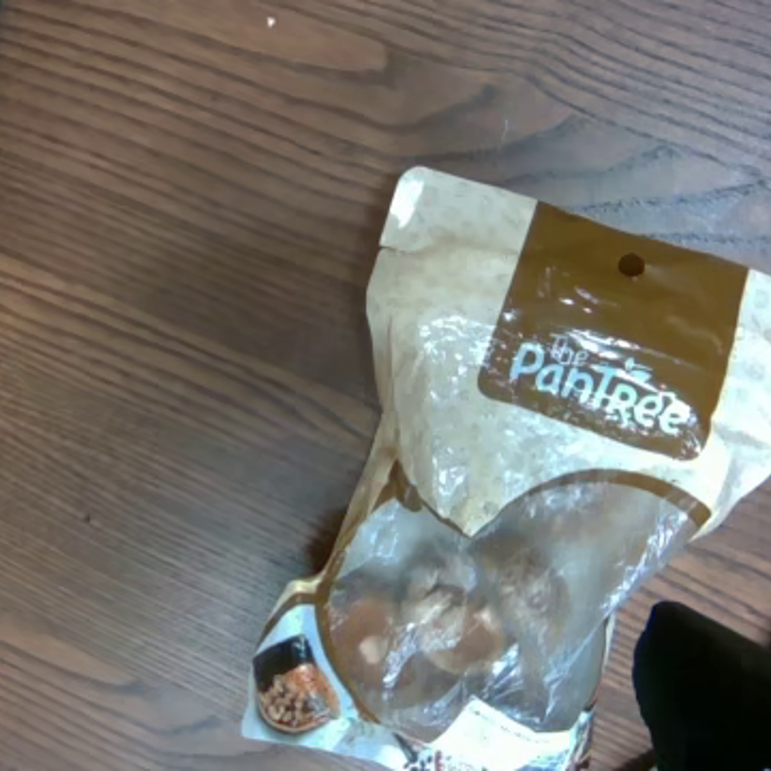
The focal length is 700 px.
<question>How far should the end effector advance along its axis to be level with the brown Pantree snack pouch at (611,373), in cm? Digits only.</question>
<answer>12.2</answer>
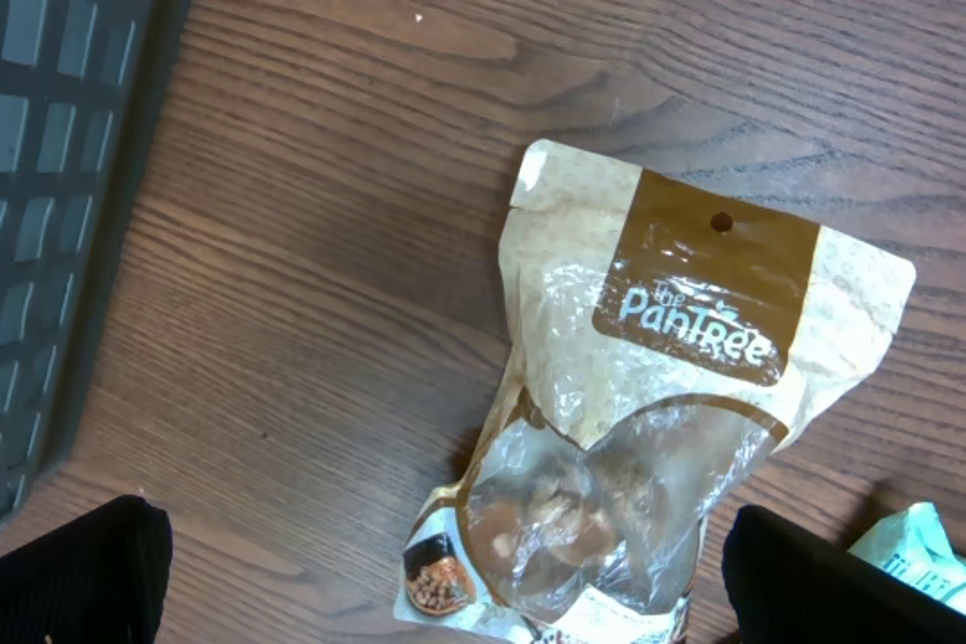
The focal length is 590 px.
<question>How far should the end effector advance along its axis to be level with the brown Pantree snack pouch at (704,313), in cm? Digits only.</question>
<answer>12.1</answer>
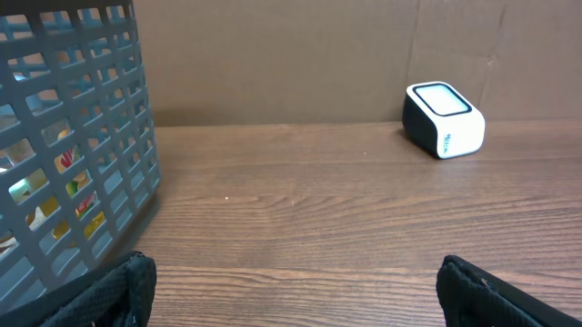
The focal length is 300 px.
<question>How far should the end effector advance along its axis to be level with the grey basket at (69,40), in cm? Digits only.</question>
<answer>16.5</answer>
